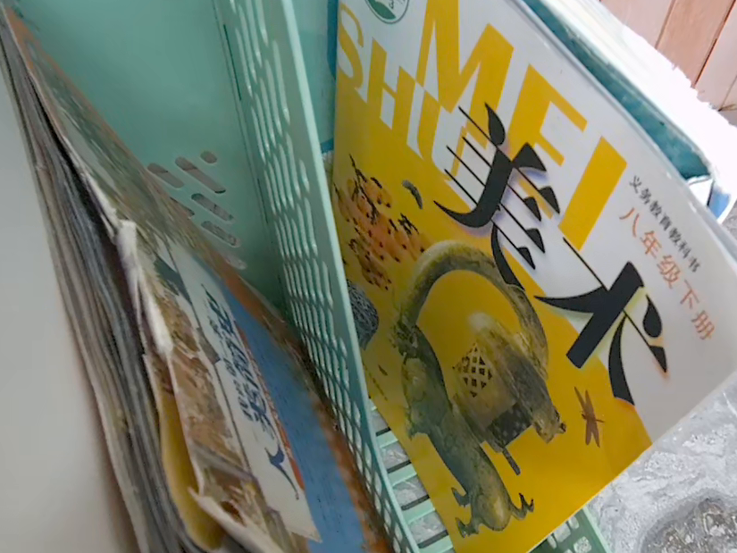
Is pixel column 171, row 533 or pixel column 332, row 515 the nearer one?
pixel column 171, row 533

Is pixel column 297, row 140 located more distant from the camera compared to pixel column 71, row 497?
yes

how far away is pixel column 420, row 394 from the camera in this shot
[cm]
33.0 centimeters

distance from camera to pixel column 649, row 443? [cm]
18.3 centimeters

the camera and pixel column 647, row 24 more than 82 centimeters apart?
no

